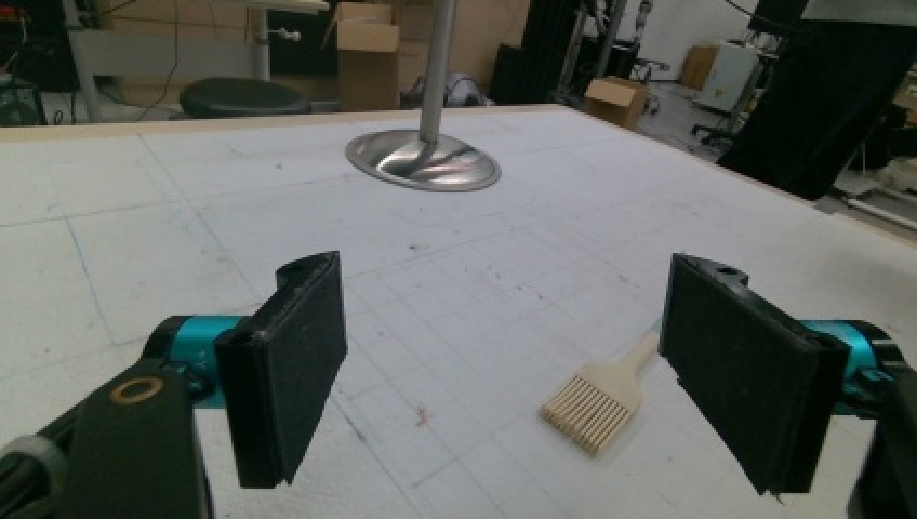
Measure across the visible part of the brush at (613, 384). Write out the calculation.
Real size ≈ 3.0 cm
Edge pixels: (591, 363), (636, 407)
Size in pixels = √((636 − 591)² + (407 − 363)²) = 63 px
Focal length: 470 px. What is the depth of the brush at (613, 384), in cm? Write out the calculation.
Distance from the camera = focal length × real size / size in pixels = 470 × 3.0 / 63 = 22.4 cm
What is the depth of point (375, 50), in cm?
213.4
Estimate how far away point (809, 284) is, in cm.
37.3
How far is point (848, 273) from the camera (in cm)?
40.6
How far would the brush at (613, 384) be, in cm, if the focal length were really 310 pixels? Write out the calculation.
Distance from the camera = focal length × real size / size in pixels = 310 × 3.0 / 63 = 14.8 cm
